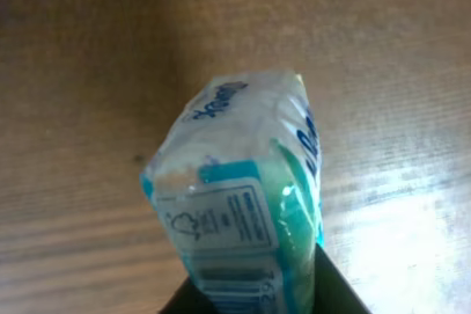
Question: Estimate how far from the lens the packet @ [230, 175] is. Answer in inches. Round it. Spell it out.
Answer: two inches

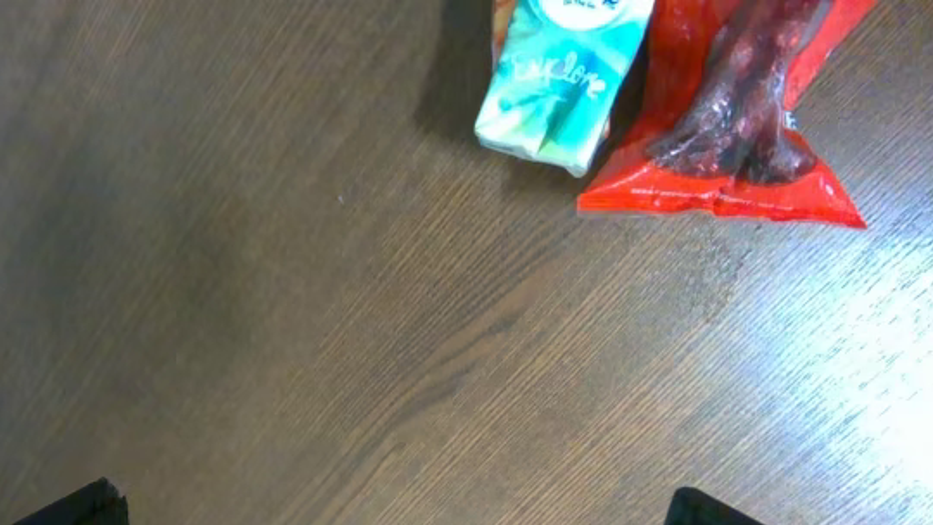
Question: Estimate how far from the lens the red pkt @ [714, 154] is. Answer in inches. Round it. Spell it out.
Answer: nine inches

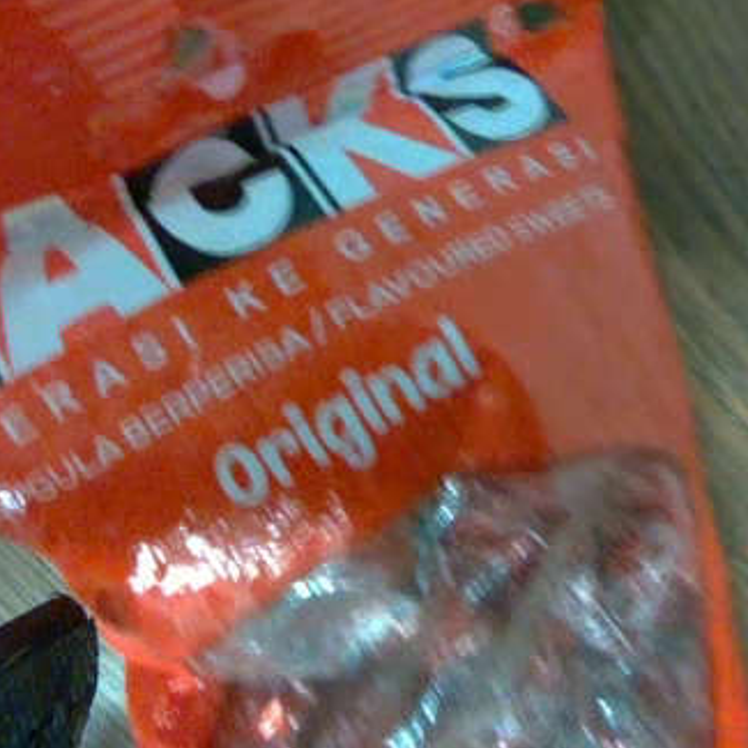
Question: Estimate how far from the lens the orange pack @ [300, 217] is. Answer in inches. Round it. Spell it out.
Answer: four inches

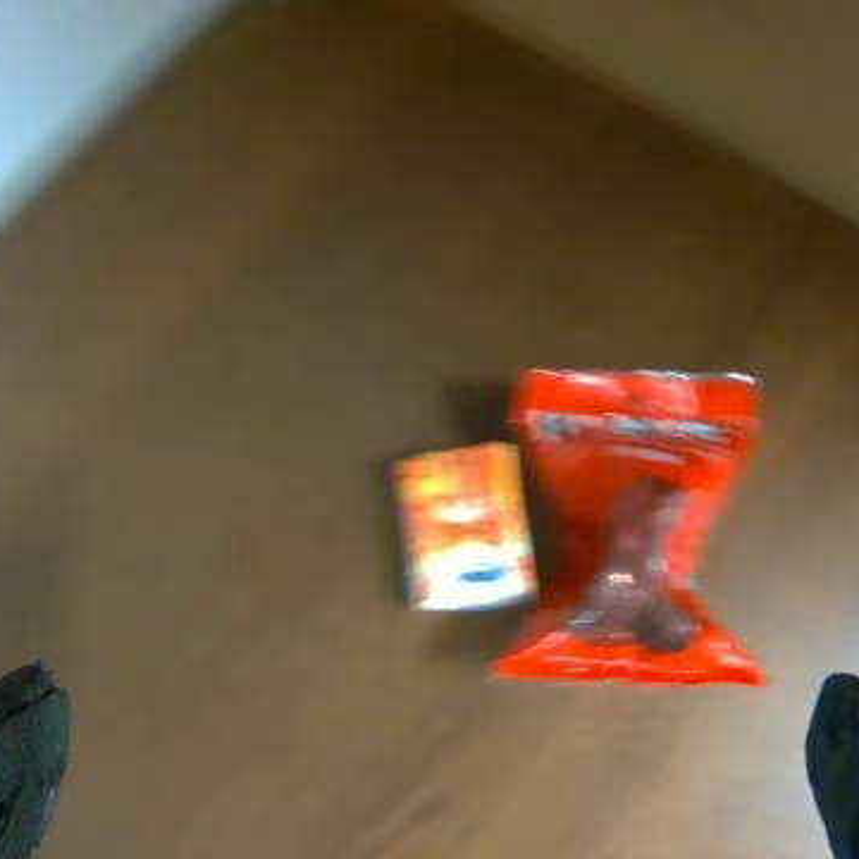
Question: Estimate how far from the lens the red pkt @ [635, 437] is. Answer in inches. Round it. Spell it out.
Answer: fourteen inches

